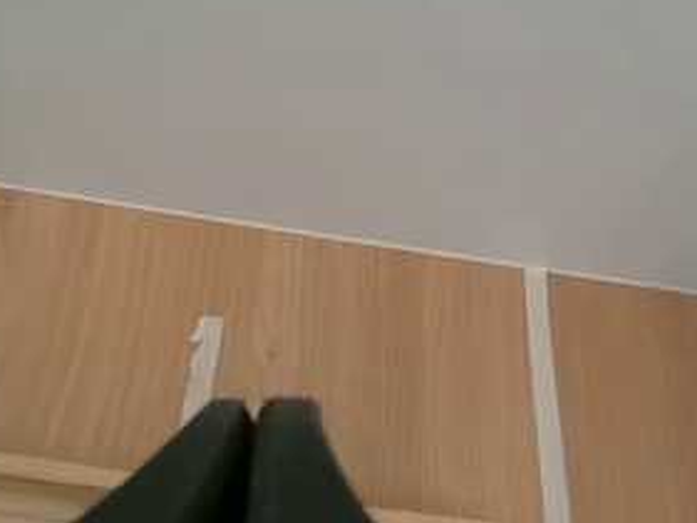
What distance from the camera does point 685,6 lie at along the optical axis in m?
0.36

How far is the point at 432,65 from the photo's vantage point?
15.68 inches

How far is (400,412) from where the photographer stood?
451 millimetres

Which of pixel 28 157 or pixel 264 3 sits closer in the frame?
pixel 264 3

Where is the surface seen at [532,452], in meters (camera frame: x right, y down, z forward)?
(0.085, 0.087, 0.450)

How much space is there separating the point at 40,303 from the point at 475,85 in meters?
0.22

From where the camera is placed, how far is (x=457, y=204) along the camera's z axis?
0.47 meters

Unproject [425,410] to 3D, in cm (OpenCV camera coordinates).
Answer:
(3.6, 6.8, 45.4)

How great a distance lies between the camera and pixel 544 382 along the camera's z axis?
0.47 metres

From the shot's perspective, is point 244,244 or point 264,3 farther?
point 244,244

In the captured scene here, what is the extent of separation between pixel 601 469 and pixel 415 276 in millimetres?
130

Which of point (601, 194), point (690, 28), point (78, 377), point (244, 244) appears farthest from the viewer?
point (244, 244)

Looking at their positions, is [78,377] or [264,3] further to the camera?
[78,377]

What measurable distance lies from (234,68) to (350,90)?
5.1cm

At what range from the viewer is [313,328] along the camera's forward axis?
47.0 cm

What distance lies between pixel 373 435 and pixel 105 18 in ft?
0.71

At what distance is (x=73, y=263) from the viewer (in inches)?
18.43

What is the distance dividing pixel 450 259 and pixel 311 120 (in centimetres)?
12.3

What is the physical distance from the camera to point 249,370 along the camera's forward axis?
451 mm

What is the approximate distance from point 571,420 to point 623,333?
0.06 m

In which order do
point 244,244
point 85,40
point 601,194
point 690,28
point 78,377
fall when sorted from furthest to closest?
point 244,244
point 601,194
point 78,377
point 85,40
point 690,28

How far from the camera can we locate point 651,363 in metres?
0.49

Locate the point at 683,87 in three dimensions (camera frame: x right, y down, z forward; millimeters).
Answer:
(142, -74, 400)
